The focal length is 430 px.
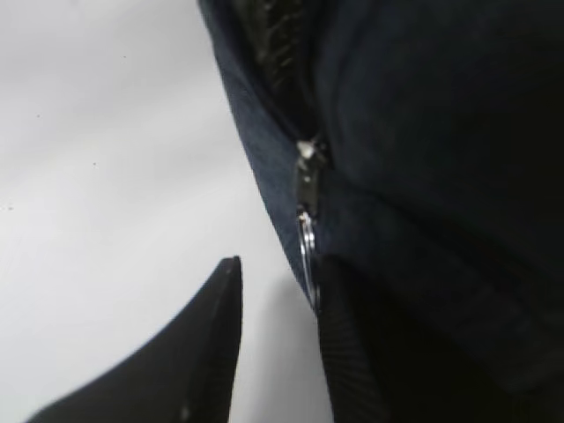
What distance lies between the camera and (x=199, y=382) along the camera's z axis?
65 mm

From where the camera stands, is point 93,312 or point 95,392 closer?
point 95,392

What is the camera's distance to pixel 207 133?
0.212 metres

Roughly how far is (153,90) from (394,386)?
20.7 cm

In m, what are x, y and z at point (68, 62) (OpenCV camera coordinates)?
(-0.124, -0.077, 0.252)

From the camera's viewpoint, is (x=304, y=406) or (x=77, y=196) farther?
(x=77, y=196)

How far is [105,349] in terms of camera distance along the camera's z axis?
0.529ft

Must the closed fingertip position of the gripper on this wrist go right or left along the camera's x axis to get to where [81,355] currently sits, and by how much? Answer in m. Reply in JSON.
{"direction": "left", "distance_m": 0.074}

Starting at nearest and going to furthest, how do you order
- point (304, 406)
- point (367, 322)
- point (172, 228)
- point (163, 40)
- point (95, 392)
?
point (95, 392), point (367, 322), point (304, 406), point (172, 228), point (163, 40)

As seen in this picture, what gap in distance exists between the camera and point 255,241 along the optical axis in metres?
0.178

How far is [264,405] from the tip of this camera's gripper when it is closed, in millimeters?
52

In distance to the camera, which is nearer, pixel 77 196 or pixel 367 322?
pixel 367 322

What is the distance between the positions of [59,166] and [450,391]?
20.4cm

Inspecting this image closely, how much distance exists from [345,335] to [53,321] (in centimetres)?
13.3

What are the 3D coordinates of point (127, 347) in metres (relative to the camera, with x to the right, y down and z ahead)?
(-0.058, 0.056, 0.161)

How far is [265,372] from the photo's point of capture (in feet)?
0.497

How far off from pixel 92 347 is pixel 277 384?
7.0 centimetres

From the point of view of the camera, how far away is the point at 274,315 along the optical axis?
16.1cm

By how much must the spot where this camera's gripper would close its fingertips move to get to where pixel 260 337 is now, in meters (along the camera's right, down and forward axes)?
(-0.007, 0.026, 0.037)

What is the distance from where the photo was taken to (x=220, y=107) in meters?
0.220

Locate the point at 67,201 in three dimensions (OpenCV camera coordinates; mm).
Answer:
(-99, 3, 200)

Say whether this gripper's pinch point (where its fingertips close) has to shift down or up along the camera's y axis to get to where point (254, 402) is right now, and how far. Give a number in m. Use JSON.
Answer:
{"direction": "down", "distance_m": 0.044}

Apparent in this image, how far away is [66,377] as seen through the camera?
15.8cm

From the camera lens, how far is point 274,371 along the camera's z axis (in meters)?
0.151

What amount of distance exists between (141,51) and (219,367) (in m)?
0.213

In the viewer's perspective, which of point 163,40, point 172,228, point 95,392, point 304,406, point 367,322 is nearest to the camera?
point 95,392

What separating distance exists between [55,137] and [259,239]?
12.4 cm
